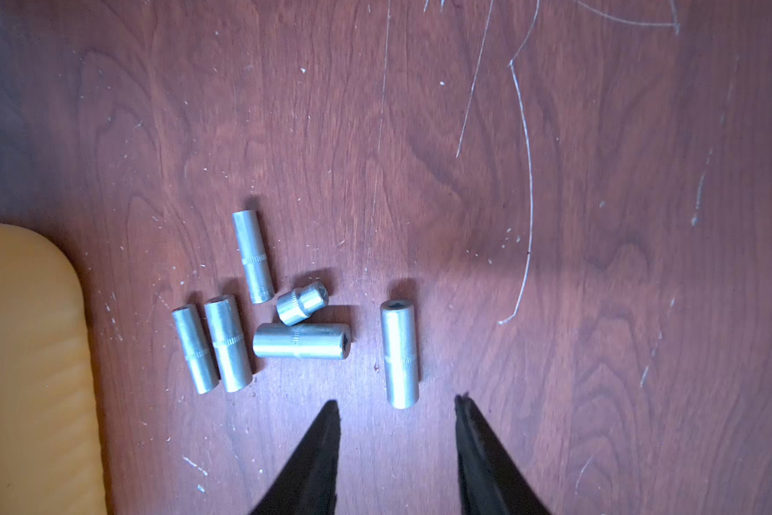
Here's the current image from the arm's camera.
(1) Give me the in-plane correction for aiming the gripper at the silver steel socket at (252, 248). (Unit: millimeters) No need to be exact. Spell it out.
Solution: left by seventy-eight millimetres, then up by twenty-one millimetres
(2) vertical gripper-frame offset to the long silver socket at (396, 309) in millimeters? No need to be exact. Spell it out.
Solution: up by four millimetres
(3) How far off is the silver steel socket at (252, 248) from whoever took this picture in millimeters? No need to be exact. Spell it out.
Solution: one hundred fifty millimetres
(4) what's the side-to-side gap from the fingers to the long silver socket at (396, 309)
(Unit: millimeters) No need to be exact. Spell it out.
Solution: left by five millimetres
